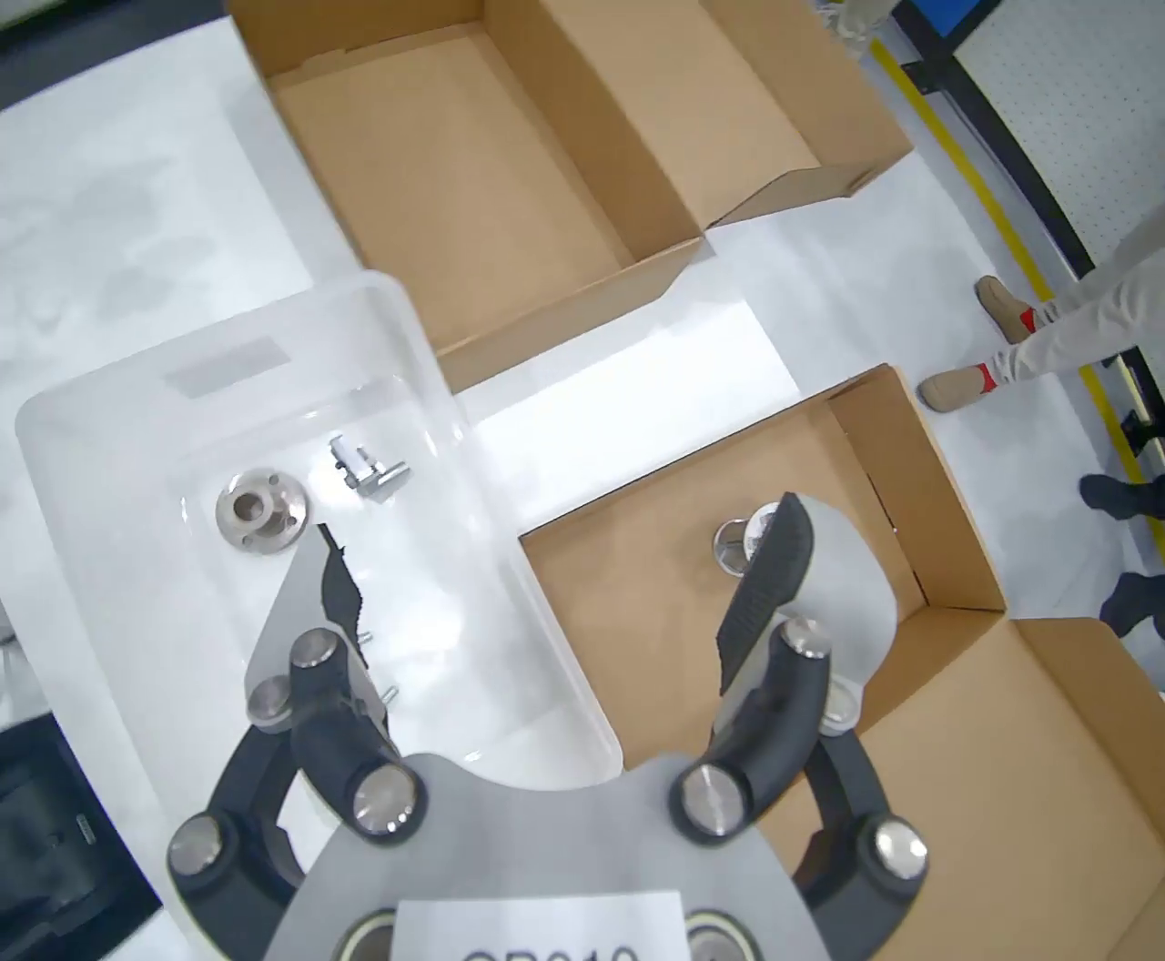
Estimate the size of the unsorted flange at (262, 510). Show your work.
Actual size ≈ 5.6 cm
Opposite edges: (262, 470), (262, 554)
Size in pixels = 554 - 470 = 84 px
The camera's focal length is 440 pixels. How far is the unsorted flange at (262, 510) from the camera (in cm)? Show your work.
Depth = focal length * actual size / size in pixels = 440 * 5.6 / 84 = 29.3 cm
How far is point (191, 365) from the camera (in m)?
0.218
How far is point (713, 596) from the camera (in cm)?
34.8
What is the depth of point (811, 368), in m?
1.076
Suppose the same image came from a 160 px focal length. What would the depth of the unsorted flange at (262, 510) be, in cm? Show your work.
Depth = focal length * actual size / size in pixels = 160 * 5.6 / 84 = 10.7 cm
